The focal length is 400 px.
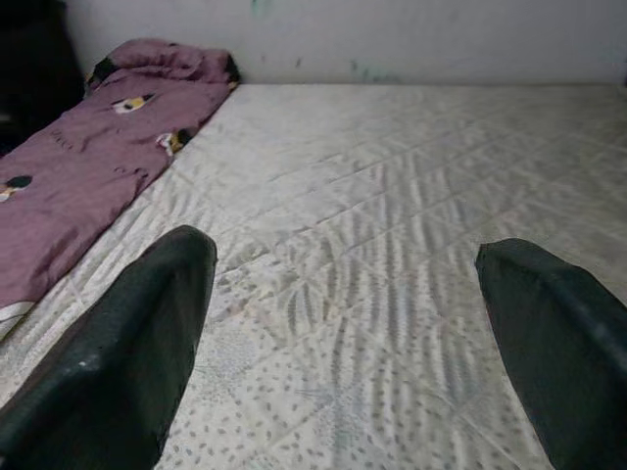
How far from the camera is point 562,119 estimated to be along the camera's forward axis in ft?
3.567

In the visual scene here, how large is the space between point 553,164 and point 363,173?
431mm

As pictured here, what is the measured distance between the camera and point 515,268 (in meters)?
0.085

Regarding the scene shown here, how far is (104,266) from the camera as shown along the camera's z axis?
2.257ft

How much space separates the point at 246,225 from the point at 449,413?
0.470 m

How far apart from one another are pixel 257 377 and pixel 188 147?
707mm

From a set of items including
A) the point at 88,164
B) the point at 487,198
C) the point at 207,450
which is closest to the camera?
the point at 207,450

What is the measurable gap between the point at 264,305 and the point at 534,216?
53.2 cm

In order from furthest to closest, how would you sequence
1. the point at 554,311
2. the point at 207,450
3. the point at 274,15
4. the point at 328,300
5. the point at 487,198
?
1. the point at 274,15
2. the point at 487,198
3. the point at 328,300
4. the point at 207,450
5. the point at 554,311

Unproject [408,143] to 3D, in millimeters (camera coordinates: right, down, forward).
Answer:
(235, -220, 1002)

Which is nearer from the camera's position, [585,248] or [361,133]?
[585,248]

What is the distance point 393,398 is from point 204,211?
1.691 ft

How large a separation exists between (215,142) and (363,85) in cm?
57.8

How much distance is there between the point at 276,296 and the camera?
61.7 cm

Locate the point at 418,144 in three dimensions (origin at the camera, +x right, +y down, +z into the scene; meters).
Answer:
(0.261, -0.217, 0.995)

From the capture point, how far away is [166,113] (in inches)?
44.55

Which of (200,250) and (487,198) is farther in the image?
(487,198)

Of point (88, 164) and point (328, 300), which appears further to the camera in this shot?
point (88, 164)

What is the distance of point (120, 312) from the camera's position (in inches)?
2.49

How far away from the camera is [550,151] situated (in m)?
0.958

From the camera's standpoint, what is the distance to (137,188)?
867 millimetres

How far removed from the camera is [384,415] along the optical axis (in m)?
0.463

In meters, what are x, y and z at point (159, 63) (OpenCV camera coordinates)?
(-0.514, -0.559, 1.324)
